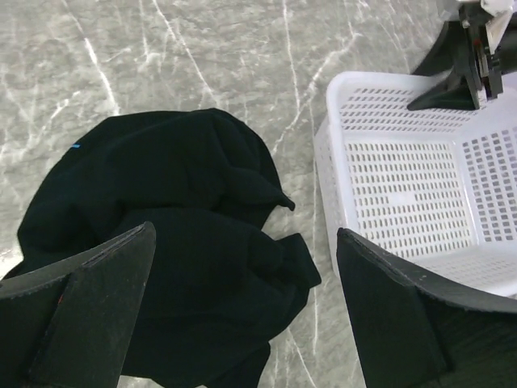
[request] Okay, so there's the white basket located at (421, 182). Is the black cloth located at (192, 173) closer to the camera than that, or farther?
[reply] closer
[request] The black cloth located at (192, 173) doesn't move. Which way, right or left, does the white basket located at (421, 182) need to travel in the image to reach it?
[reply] left
